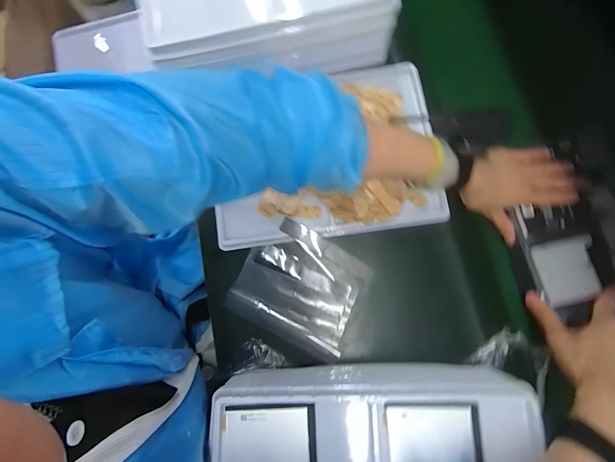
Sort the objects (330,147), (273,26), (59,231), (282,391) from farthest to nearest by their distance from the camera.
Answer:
(273,26)
(282,391)
(330,147)
(59,231)

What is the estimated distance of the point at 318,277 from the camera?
451 millimetres

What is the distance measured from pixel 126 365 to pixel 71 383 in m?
0.040

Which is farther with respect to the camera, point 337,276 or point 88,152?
point 337,276

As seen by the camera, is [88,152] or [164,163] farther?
[164,163]

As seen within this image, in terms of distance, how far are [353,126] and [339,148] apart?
2.2 cm

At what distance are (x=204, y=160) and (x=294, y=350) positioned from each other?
305 mm

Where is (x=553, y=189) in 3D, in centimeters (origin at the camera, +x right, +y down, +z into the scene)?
(33.6, -5.6, 44.4)

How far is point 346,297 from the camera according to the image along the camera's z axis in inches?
17.53

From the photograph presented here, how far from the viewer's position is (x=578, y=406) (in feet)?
0.983

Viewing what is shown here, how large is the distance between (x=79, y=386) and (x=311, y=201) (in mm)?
329

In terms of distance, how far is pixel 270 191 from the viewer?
18.39 inches

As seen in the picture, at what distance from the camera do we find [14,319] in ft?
0.588

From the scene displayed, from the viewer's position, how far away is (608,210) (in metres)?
0.447

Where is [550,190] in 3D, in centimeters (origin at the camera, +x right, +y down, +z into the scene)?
(33.0, -5.6, 44.3)

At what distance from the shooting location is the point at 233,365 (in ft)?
1.418

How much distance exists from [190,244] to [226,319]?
0.729 ft

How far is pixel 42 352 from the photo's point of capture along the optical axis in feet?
0.611

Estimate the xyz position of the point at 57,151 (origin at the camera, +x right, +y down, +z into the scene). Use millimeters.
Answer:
(-151, -48, 197)

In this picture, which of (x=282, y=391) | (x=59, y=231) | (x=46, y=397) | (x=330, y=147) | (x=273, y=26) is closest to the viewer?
(x=46, y=397)

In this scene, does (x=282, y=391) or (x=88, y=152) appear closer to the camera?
(x=88, y=152)

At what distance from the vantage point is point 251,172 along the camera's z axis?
0.878ft

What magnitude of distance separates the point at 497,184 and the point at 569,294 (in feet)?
0.600
